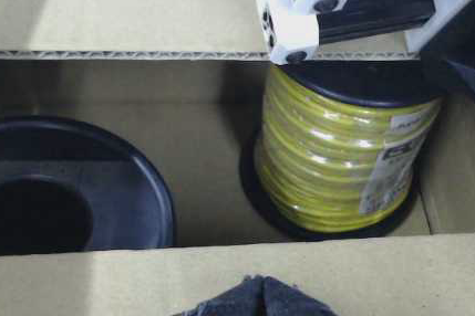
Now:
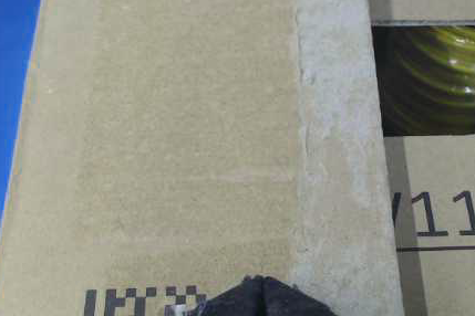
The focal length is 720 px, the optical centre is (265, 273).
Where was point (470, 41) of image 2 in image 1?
[342, 115]
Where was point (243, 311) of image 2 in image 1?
on the gripper
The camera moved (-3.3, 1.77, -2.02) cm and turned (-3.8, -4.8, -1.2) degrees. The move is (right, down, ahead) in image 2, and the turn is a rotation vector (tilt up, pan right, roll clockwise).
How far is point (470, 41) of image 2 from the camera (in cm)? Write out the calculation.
Same point in image 1: (342, 115)
Lens distortion: small
Corrected for the turn = (342, 115) rotated by (3.8, 4.8, 1.2) degrees = (410, 64)
Shift in x = 410 − 470 = -60 px
Pixels from centre = 410 − 265 = 145 px
Depth = (focal length × move right − pixels from centre × move ahead) / shift = (720 × (-3.3) − 145 × (-2.02)) / (-60) = (-2376 − (-292.9)) / (-60) = -2083.1 / (-60) = 34.7 cm
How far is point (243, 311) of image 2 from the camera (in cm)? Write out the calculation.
Same point in image 1: it moves with the camera, so can't triangulate
Depth ≈ 13.4 cm
